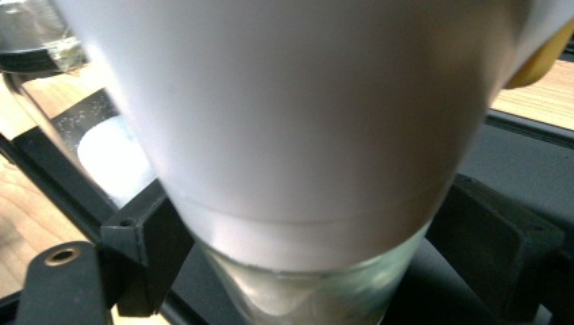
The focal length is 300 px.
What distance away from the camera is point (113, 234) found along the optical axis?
0.063 metres

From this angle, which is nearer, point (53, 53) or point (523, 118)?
point (53, 53)

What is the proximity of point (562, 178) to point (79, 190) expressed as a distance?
245 millimetres

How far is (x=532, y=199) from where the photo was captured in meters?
0.132

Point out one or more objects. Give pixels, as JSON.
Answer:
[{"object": "jar", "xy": [291, 136]}]

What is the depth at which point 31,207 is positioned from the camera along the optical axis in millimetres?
168

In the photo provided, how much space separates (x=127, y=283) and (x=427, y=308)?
102mm

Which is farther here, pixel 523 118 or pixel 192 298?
pixel 523 118

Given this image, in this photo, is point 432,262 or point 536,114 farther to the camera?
point 536,114

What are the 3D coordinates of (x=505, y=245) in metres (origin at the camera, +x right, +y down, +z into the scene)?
(0.046, 0.018, 0.062)

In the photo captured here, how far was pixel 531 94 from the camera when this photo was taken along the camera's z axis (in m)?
0.190

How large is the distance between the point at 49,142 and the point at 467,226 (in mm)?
234

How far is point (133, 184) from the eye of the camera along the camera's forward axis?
11.0 cm

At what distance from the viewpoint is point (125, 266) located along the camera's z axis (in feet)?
0.214

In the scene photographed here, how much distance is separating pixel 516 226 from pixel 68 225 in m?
0.192

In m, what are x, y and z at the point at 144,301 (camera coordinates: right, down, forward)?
(-0.033, 0.032, 0.067)

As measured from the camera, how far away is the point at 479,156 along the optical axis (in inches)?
5.93

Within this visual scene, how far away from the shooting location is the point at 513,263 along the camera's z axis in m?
0.060
